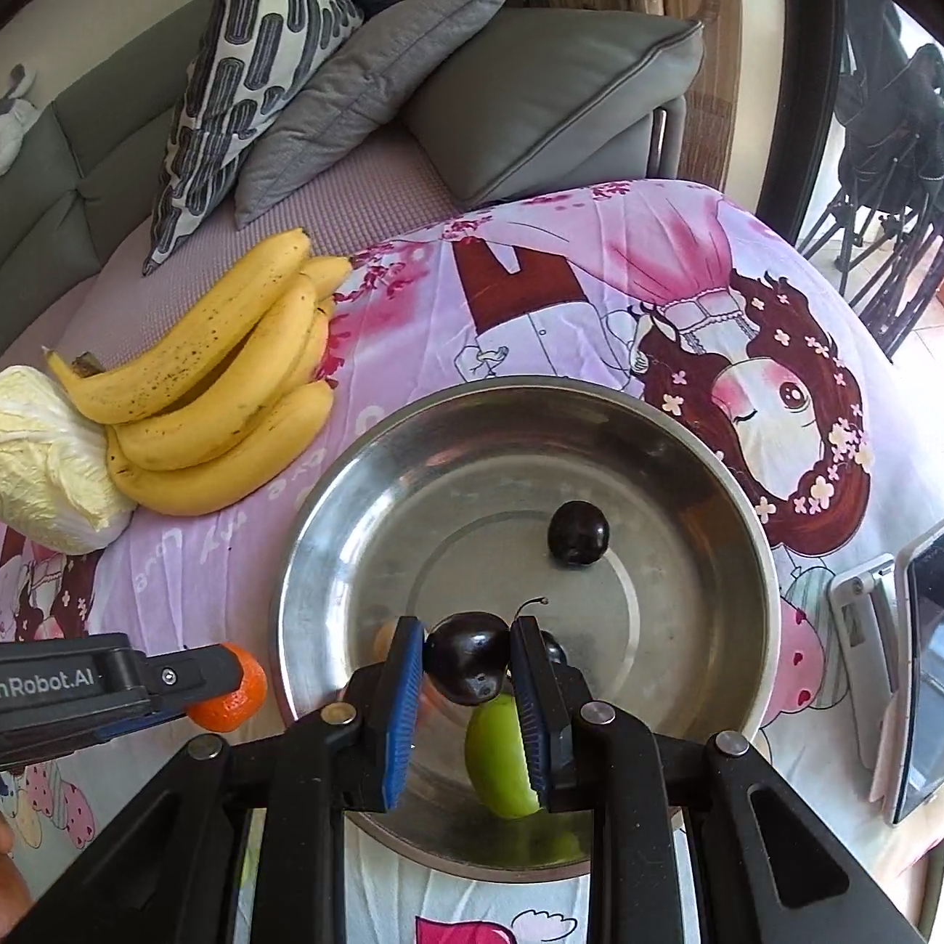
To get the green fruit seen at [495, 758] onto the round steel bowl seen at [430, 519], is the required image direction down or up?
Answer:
up
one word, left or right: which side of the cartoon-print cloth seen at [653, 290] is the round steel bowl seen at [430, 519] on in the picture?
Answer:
left
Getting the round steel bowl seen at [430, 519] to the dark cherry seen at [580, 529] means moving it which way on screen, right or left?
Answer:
right
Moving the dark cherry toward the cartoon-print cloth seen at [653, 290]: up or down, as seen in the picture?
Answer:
up
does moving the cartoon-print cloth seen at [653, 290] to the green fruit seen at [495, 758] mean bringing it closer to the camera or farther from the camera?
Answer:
closer
